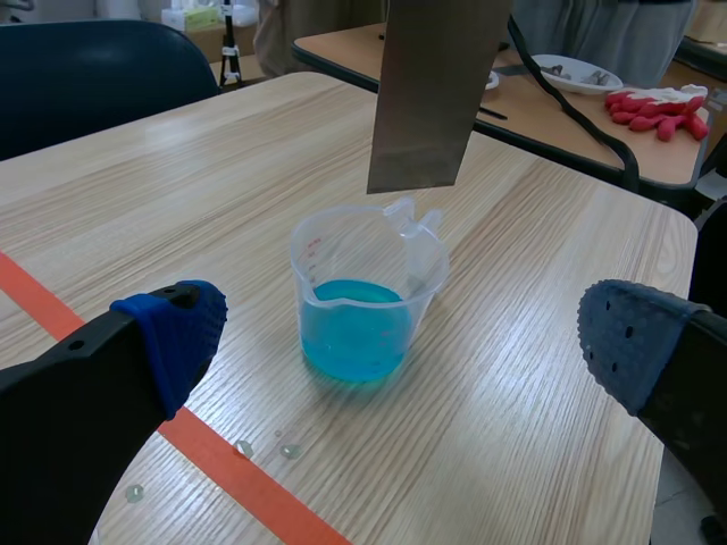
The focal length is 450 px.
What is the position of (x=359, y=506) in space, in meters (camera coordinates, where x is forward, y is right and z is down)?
(0.238, -0.004, 0.121)

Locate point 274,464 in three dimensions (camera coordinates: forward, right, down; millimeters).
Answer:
(249, -52, 103)

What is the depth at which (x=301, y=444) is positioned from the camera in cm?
25.9

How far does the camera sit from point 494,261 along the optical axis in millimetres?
409

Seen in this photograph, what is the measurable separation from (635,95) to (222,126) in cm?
66.0

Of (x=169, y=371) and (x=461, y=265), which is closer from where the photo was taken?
(x=169, y=371)

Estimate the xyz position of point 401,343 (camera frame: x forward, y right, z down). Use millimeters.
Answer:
(280, 21, 39)

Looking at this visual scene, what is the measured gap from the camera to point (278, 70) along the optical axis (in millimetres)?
1088

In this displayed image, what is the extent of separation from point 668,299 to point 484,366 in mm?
247

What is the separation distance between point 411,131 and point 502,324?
216mm

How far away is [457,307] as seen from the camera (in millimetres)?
359

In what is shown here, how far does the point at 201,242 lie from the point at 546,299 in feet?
0.975

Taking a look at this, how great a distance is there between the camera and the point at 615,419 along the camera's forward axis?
298mm

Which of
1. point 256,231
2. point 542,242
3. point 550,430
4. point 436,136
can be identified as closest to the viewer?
point 436,136

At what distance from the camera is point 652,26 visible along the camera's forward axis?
871mm

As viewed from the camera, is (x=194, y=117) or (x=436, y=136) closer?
(x=436, y=136)

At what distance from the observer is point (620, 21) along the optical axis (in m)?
0.884

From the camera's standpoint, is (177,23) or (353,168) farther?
(177,23)

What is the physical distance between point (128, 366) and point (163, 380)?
1.0 cm

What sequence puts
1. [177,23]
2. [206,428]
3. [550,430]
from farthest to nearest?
[177,23], [550,430], [206,428]

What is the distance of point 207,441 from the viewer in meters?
0.253

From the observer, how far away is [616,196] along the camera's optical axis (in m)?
0.531

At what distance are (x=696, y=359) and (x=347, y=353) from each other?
215 millimetres
